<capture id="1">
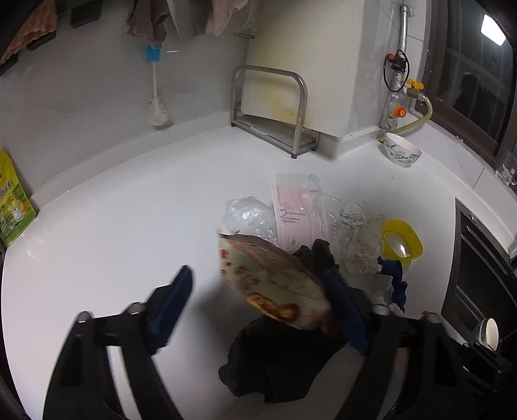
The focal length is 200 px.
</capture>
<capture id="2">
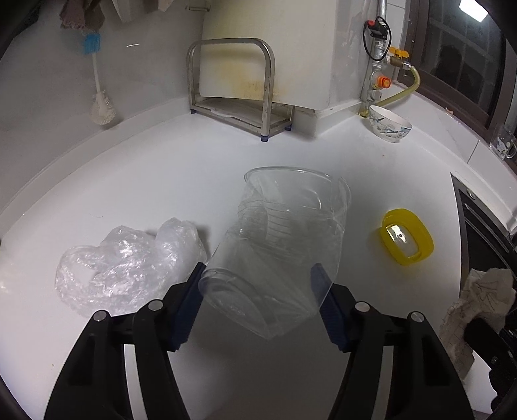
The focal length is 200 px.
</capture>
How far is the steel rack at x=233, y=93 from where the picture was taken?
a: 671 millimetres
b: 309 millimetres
b
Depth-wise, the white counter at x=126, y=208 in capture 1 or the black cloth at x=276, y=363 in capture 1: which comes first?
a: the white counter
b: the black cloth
b
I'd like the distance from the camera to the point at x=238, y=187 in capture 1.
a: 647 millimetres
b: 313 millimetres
b
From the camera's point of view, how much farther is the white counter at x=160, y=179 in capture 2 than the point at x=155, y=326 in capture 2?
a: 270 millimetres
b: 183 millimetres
b
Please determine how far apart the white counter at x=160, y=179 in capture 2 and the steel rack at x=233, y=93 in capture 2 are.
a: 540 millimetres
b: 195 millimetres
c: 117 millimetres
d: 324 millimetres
b
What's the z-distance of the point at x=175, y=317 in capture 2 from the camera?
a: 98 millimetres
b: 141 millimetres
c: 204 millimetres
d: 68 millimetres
d
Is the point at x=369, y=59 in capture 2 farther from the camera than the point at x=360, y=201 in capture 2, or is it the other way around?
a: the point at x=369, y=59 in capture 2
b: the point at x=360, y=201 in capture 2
a
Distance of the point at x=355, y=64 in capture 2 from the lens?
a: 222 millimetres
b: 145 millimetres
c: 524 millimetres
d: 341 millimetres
d
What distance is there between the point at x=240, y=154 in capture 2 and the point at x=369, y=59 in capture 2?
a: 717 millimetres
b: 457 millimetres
b
